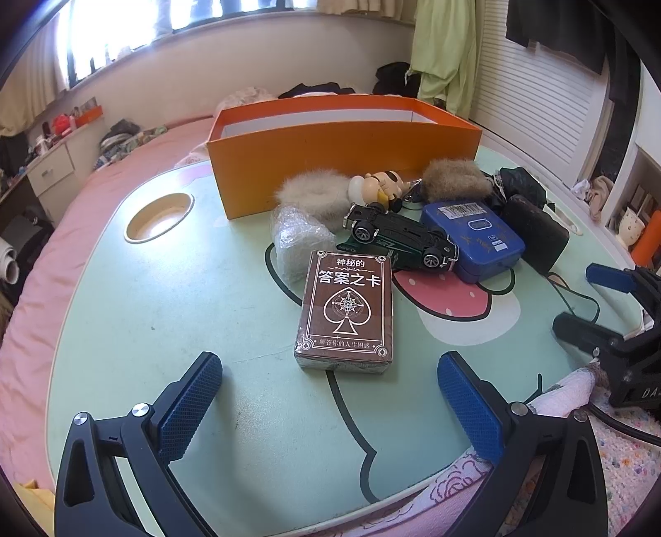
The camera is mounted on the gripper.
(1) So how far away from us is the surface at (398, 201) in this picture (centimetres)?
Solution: about 16.7 centimetres
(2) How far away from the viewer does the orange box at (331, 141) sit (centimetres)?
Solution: about 16.6 centimetres
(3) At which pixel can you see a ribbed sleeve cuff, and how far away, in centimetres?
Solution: no ribbed sleeve cuff in view
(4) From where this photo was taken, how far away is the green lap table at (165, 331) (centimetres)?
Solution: about 12.2 centimetres
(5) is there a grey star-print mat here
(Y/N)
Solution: N
